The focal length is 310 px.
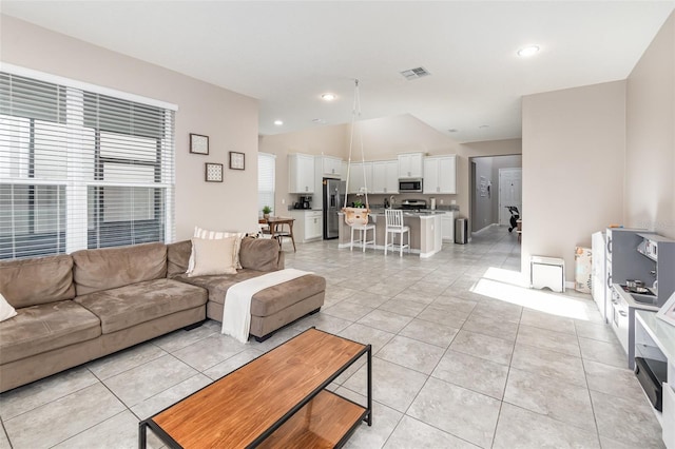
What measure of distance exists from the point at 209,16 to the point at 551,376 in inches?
150

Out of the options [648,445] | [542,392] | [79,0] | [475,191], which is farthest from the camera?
[475,191]

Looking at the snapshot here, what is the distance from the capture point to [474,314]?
330cm

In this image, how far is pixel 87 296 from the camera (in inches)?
103

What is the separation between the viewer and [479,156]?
835cm

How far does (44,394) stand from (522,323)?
3.86 meters

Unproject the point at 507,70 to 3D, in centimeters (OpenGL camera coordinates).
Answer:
(197, 179, -359)

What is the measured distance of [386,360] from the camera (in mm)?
2363

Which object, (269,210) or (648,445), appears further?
(269,210)

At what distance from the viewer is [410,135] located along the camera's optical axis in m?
9.19

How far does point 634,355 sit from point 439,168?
682cm

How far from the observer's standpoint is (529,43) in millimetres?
2986

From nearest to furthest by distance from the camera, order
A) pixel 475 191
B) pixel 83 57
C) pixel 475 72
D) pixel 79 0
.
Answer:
1. pixel 79 0
2. pixel 83 57
3. pixel 475 72
4. pixel 475 191

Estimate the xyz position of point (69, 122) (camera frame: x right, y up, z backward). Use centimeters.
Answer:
(-250, 95, -289)

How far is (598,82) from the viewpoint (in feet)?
12.7

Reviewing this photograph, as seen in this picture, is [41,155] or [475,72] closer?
[41,155]

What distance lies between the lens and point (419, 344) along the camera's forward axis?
8.63 feet

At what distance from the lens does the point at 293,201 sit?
8.69 m

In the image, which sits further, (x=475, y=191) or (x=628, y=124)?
(x=475, y=191)

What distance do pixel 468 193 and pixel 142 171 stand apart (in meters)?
7.63

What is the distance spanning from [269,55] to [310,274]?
2.35 metres

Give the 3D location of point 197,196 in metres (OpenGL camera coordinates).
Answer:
(-1.75, 0.35, -3.88)

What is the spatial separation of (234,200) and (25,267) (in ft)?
7.35
